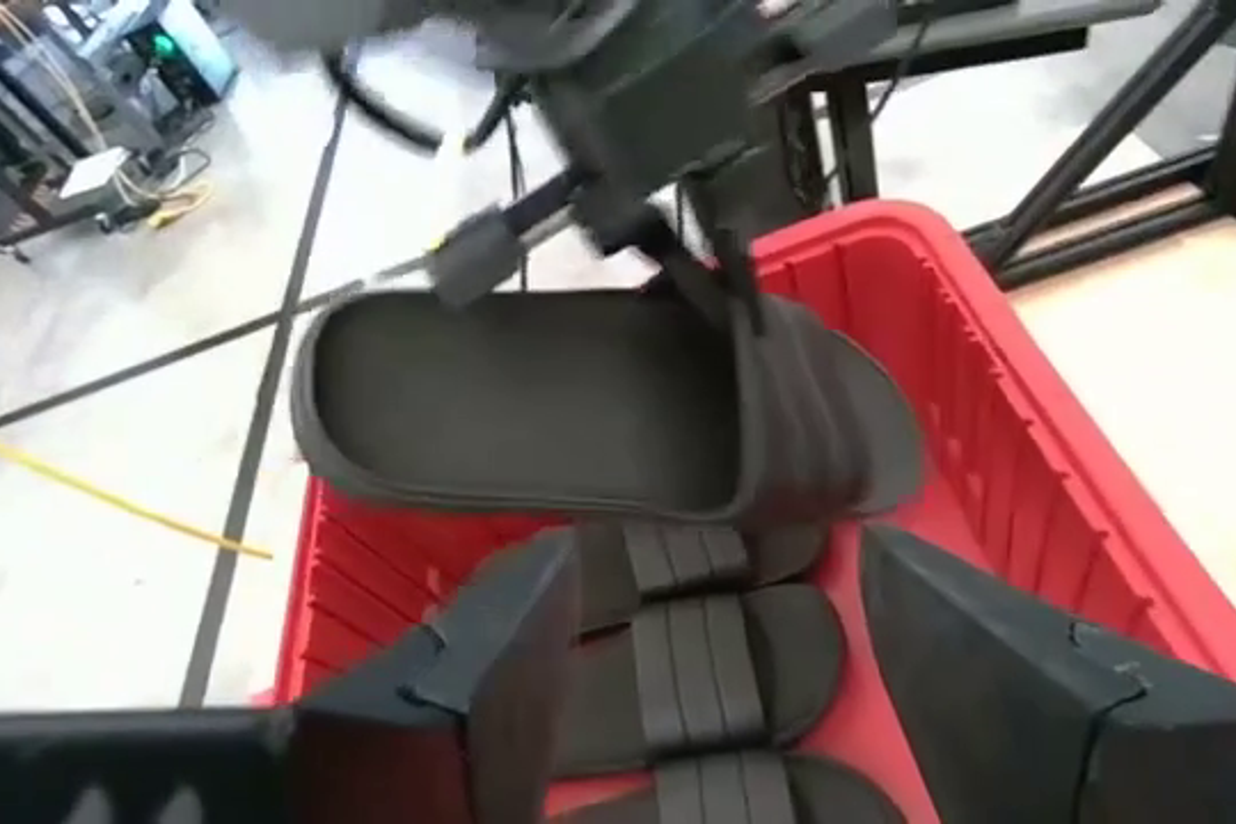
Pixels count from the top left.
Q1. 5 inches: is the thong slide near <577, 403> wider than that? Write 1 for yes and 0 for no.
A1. 0

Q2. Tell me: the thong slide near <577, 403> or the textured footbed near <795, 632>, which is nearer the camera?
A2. The thong slide

